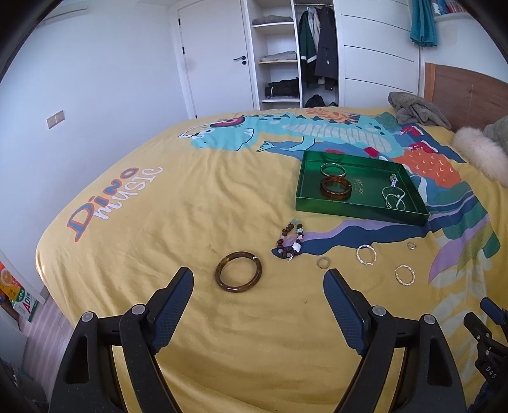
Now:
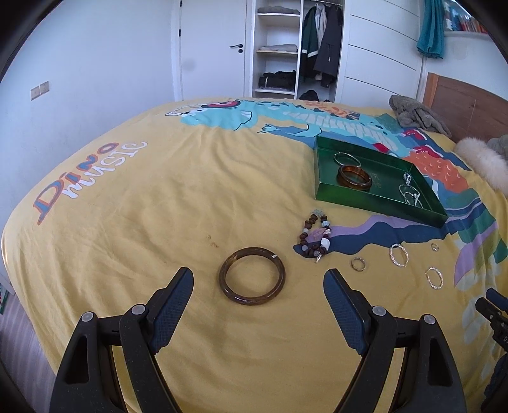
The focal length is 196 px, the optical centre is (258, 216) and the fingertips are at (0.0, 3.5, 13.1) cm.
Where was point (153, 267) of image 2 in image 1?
[171, 269]
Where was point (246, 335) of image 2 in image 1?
[231, 313]
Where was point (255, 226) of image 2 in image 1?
[244, 236]
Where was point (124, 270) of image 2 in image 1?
[151, 271]
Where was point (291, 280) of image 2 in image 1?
[266, 275]
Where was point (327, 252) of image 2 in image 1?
[298, 254]
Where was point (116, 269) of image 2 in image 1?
[145, 271]
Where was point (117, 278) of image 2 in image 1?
[145, 277]
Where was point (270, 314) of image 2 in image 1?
[249, 299]
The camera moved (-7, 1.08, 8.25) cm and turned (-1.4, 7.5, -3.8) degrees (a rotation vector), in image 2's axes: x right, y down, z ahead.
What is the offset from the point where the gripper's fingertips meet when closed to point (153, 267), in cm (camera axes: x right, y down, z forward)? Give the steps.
Same point in image 1: (171, 269)
Lens distortion: large, but it has little effect on this depth
Without the rotation = (171, 269) rotated by (1.4, -7.5, 3.8) degrees = (135, 260)
Disparity in x = 135 - 153 = -18 px
Pixels from centre = 135 - 258 = -123 px
Depth = (focal length * move right - pixels from centre * move ahead) / disparity = (196 * (-7) - (-123) * 8.25) / (-18) = (-1372 - (-1014.75)) / (-18) = -357.25 / (-18) = 19.8 cm
Right of the camera: about -12.1 cm
Down from the camera: about 5.9 cm
Offset = (right, down, depth) - fingertips = (-12.1, 5.9, 19.8) - (0.0, 3.5, 13.1) = (-12.1, 2.4, 6.7) cm
Would the fingertips close on that exact spot? no
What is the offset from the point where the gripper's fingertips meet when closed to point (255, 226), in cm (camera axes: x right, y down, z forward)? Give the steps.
Same point in image 1: (244, 236)
Lens distortion: small
Without the rotation = (244, 236) rotated by (1.4, -7.5, 3.8) degrees = (217, 230)
Disparity in x = 217 - 255 = -38 px
Pixels from centre = 217 - 258 = -41 px
Depth = (focal length * move right - pixels from centre * move ahead) / disparity = (196 * (-7) - (-41) * 8.25) / (-38) = (-1372 - (-338.25)) / (-38) = -1033.75 / (-38) = 27.2 cm
Right of the camera = (x - centre x) * depth / focal length = (255 - 258) * 27.2 / 196 = -0.4 cm
Down from the camera = (y - centre y) * depth / focal length = (226 - 216) * 27.2 / 196 = 1.4 cm
Offset = (right, down, depth) - fingertips = (-0.4, 1.4, 27.2) - (0.0, 3.5, 13.1) = (-0.4, -2.1, 14.1) cm
Would the fingertips close on that exact spot? no
